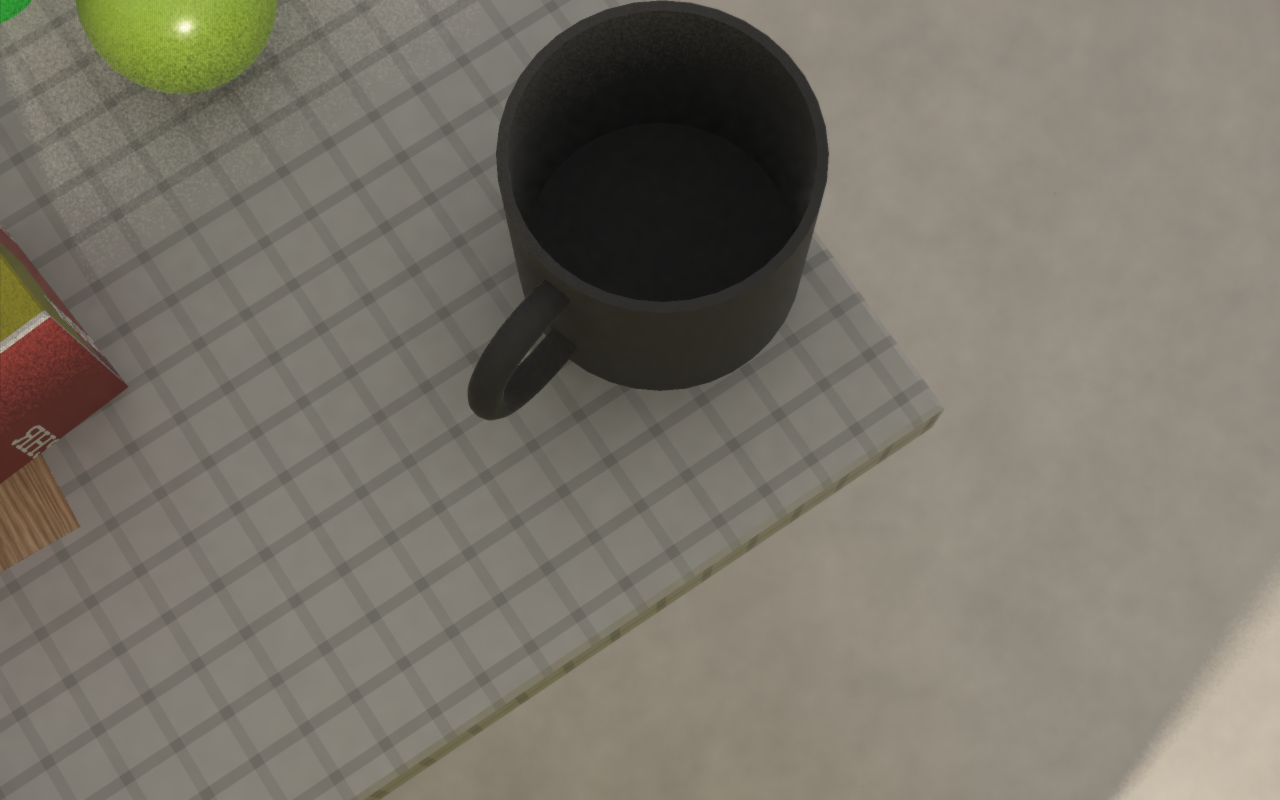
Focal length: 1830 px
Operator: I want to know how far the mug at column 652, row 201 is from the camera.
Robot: It's roughly 56.8 centimetres from the lens.
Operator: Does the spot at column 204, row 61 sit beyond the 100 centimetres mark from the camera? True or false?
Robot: false
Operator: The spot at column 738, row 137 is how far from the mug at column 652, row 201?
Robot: Somewhere around 3.3 centimetres.
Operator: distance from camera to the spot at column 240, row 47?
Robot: Maybe 54.9 centimetres.
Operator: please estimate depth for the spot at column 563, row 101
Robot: Approximately 53.0 centimetres.
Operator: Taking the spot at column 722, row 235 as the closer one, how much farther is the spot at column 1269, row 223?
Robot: Roughly 76.1 centimetres farther from the camera.
